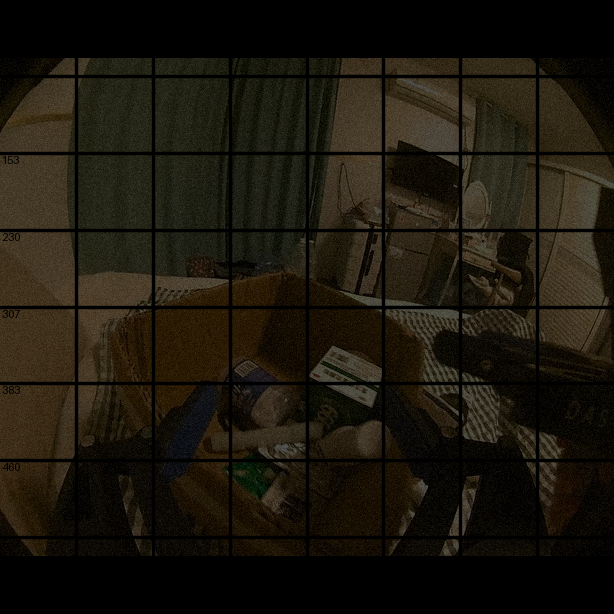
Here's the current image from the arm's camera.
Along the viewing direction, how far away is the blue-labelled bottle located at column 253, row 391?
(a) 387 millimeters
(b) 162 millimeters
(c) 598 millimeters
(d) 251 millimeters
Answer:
(d) 251 millimeters
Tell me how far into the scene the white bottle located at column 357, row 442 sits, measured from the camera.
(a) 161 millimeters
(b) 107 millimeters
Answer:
(a) 161 millimeters
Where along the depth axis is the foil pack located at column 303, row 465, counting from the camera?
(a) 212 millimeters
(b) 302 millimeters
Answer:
(a) 212 millimeters
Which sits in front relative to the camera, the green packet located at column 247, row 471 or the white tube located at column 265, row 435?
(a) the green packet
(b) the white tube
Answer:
(a) the green packet
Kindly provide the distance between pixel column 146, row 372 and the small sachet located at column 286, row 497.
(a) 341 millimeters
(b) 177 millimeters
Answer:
(b) 177 millimeters
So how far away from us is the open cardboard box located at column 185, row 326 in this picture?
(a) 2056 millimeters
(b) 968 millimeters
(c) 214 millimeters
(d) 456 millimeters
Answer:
(c) 214 millimeters
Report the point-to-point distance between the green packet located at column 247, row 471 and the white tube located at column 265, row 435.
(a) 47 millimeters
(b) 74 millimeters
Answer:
(a) 47 millimeters
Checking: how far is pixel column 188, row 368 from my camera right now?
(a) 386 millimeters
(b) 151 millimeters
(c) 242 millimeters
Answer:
(c) 242 millimeters
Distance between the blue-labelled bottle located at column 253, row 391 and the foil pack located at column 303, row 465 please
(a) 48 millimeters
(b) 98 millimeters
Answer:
(b) 98 millimeters
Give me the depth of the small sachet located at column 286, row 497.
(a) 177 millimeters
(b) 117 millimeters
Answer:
(a) 177 millimeters
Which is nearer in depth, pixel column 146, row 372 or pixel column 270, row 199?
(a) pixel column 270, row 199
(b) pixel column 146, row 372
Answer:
(b) pixel column 146, row 372
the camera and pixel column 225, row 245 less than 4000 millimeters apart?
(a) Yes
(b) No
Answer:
(a) Yes
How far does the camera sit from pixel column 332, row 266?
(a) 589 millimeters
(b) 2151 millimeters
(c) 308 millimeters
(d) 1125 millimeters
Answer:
(b) 2151 millimeters
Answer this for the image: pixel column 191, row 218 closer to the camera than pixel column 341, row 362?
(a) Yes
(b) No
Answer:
(b) No
